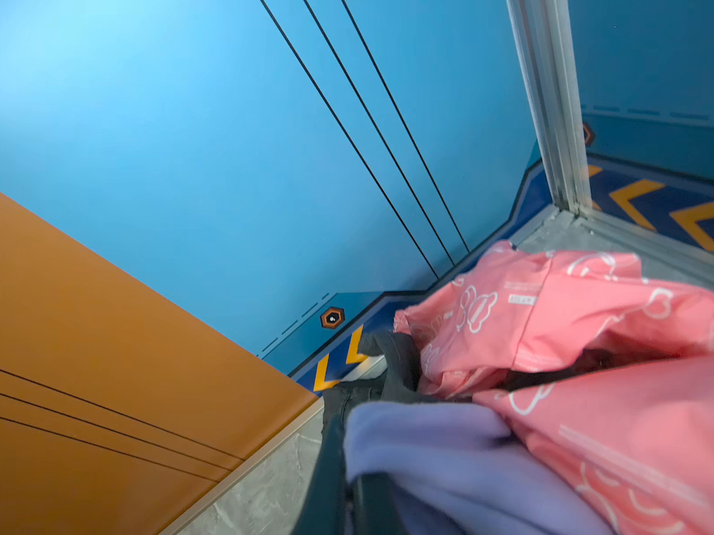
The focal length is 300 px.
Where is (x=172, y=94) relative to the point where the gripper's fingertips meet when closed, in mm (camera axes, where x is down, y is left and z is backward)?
(-216, 189, -208)

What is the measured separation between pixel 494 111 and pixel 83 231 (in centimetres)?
55.6

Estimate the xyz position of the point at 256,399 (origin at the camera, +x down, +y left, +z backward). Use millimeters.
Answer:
(228, 186, -558)

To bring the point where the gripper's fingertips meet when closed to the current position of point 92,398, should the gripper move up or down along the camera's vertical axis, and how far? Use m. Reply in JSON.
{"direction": "down", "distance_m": 0.134}

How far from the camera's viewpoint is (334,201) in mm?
424

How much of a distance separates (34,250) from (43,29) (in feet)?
0.695

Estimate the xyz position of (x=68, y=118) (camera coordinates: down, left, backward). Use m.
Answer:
(-0.137, 0.282, -0.284)

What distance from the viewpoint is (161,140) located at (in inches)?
12.54

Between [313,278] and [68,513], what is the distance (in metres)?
0.597

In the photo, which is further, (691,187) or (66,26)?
(691,187)

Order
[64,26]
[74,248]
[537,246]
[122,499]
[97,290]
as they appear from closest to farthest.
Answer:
[64,26] → [74,248] → [97,290] → [537,246] → [122,499]

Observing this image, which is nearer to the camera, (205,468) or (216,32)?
(216,32)

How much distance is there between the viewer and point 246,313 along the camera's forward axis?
1.512 ft

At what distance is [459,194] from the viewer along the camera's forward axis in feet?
1.617

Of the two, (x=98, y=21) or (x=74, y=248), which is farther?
(x=74, y=248)

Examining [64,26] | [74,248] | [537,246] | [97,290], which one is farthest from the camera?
[537,246]

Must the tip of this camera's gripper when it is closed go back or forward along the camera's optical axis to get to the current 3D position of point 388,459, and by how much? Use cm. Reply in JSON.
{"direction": "back", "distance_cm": 1.9}

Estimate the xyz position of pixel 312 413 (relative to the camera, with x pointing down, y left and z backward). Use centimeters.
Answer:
(26.3, 8.7, -58.5)

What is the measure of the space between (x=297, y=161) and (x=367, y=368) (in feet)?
1.241

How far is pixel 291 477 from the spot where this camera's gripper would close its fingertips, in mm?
521

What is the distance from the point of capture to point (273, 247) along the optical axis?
42.5 cm

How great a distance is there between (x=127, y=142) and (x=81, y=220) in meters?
0.101

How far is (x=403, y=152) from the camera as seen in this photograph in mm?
425

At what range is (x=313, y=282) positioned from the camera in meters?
0.477

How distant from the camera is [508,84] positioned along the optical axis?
1.415 feet

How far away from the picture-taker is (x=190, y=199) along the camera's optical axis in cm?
35.8

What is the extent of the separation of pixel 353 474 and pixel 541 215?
2.000ft
